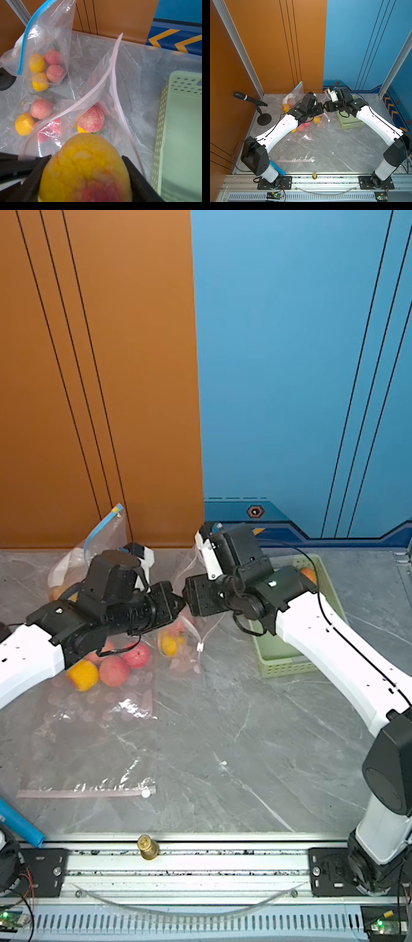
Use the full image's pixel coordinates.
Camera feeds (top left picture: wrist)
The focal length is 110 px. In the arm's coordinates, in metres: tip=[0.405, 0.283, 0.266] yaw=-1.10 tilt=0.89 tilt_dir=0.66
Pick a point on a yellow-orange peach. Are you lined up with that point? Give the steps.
Yellow-orange peach: pixel (85, 171)
Going straight down, the gripper lands at: (86, 163)
Gap right in the picture ≈ 0.006 m
Gap up in the picture ≈ -0.002 m
Picture right, in the arm's axes = (cos(yaw), sin(yaw)) = (cos(-1.10), sin(-1.10)) = (0.454, -0.891)
Picture up, in the arm's axes = (-sin(yaw), cos(yaw)) = (0.891, 0.454)
Move = gap right × picture right + gap up × picture up = 0.006 × (0.454, -0.891) + (-0.002) × (0.891, 0.454) = (0.001, -0.006) m
Goal = tip + move = (0.405, 0.283) + (0.001, -0.006) = (0.406, 0.277) m
Length of the move = √(0.001² + (-0.006)²) = 0.006 m
Lined up (within 0.02 m)? 0.006 < 0.02, so yes
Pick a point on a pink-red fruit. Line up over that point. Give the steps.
Pink-red fruit: pixel (91, 118)
Going straight down, the gripper lands at: (86, 163)
Gap right in the picture ≈ -0.020 m, after correcting for the viewing angle (in raw pixels, the point is right of the landing spot)
Gap up in the picture ≈ 0.067 m
Picture right, in the arm's axes = (cos(yaw), sin(yaw)) = (cos(-1.10), sin(-1.10)) = (0.454, -0.891)
Picture up, in the arm's axes = (-sin(yaw), cos(yaw)) = (0.891, 0.454)
Move = gap right × picture right + gap up × picture up = -0.020 × (0.454, -0.891) + 0.067 × (0.891, 0.454) = (0.051, 0.048) m
Goal = tip + move = (0.405, 0.283) + (0.051, 0.048) = (0.456, 0.331) m
Length of the move = √(0.051² + 0.048²) = 0.070 m
Lined up to begin with (within 0.02 m)? 0.070 ≥ 0.02, so no
